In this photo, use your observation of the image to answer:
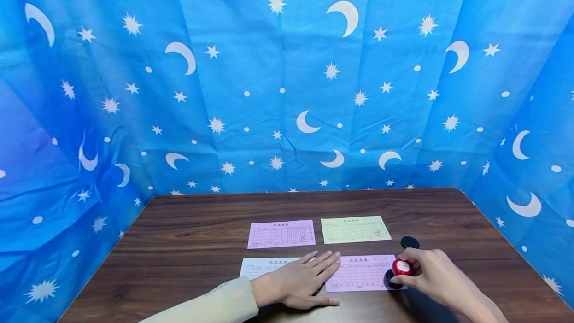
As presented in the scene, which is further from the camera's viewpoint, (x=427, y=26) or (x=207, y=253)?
(x=207, y=253)

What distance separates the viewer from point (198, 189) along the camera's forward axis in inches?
29.32

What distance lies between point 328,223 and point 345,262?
0.12m

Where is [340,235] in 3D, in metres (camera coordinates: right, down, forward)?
(0.139, 0.213, 0.584)

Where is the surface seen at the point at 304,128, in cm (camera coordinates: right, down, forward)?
(4.9, -10.3, 62.1)

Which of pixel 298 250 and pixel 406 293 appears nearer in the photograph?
pixel 406 293

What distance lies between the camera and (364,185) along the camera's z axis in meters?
0.71

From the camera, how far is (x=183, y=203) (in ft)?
2.42

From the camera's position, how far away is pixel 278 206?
27.54 inches

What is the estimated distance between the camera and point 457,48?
492 mm

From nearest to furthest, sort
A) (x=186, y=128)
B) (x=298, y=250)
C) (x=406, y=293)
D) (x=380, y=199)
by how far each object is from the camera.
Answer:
(x=406, y=293)
(x=298, y=250)
(x=186, y=128)
(x=380, y=199)

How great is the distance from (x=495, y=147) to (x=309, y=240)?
0.57 metres

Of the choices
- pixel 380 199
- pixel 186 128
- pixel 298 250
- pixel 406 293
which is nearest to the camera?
pixel 406 293

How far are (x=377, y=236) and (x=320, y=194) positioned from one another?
0.748 feet

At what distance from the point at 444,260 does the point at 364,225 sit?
0.25 meters

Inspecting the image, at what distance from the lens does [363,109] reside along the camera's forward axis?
588 millimetres

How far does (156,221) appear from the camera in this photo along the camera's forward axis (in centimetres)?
68.1

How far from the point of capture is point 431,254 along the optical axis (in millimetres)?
371

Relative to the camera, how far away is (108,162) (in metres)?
0.60

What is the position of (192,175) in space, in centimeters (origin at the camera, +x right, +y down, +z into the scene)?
(-29.1, 4.8, 71.9)

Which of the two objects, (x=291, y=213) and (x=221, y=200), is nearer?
(x=291, y=213)

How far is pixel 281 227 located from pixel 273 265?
0.365 ft

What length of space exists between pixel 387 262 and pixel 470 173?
409 millimetres
